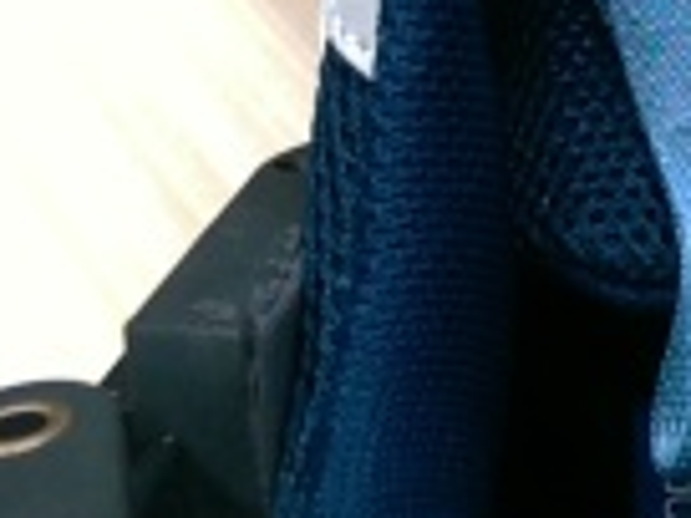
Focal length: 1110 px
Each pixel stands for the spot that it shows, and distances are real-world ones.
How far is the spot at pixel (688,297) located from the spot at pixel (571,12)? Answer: 24 mm
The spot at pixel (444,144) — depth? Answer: 73 mm
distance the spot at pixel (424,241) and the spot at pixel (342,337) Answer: 8 mm
